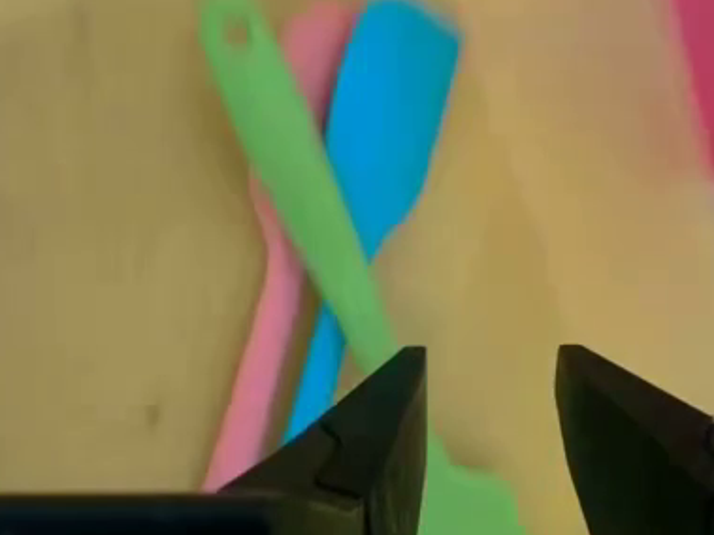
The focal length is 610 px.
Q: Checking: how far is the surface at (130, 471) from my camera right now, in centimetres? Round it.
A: Somewhere near 16 centimetres.
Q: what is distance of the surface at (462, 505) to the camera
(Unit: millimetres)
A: Somewhere near 190 millimetres.
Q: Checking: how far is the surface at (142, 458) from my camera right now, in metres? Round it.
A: Roughly 0.17 metres.
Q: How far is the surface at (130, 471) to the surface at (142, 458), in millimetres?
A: I get 4 millimetres.
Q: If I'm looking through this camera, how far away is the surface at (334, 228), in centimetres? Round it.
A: Its depth is about 16 centimetres.
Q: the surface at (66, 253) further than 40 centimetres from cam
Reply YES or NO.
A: NO
